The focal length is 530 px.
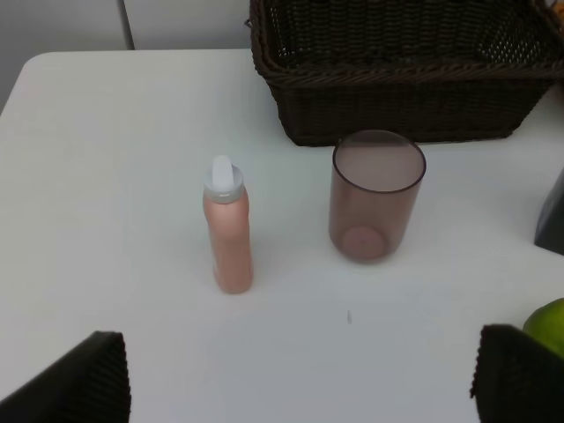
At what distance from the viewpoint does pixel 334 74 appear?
1.533 feet

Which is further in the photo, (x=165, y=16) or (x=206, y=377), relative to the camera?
(x=165, y=16)

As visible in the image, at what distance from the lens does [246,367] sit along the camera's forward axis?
0.399 metres

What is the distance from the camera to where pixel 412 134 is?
54.1 cm

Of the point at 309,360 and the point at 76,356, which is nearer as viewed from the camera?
the point at 76,356

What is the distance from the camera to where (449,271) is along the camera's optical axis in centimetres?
45.5

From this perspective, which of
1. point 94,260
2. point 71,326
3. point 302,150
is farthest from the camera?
point 302,150

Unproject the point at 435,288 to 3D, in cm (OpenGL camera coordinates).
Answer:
(12.8, -6.6, -44.4)

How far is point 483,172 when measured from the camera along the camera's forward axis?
20.92 inches

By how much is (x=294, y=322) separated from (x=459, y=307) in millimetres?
133

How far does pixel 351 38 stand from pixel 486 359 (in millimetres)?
570

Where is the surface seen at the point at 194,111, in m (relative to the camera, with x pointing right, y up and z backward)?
(-0.096, 0.108, -0.593)

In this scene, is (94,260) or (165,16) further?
(165,16)

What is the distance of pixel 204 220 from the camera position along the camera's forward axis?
0.491 meters

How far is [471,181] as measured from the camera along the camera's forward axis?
52.3cm

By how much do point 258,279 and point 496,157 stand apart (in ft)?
0.914

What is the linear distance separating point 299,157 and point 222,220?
189 mm

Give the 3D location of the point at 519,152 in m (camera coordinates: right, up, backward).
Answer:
(0.242, 0.057, -0.549)

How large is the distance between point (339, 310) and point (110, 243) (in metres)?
0.208

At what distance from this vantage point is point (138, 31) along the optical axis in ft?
2.195

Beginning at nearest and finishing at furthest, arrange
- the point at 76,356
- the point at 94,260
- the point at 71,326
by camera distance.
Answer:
the point at 76,356, the point at 71,326, the point at 94,260

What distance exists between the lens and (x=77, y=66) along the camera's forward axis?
2.122 ft

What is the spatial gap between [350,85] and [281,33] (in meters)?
0.183
